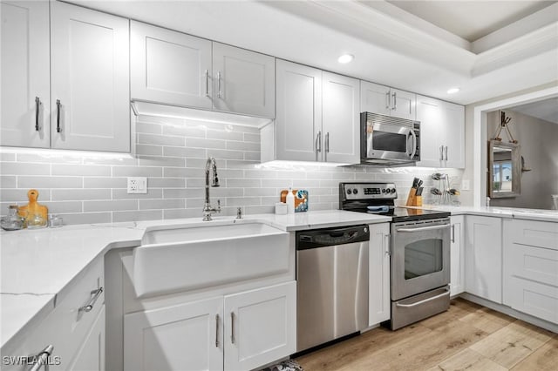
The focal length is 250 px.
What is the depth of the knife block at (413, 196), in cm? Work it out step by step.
Opposite edges: (413, 188), (413, 206)
Actual span ≈ 21.4 cm
Span in pixels = 206 - 188 = 18 px
Distance = focal length · actual span / span in pixels = 250 · 21.4 / 18 = 297.2 cm
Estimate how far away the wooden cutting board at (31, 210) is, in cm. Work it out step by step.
Opposite edges: (33, 189), (33, 225)
Actual span ≈ 21.3 cm
Span in pixels = 225 - 189 = 36 px
Distance = focal length · actual span / span in pixels = 250 · 21.3 / 36 = 147.9 cm
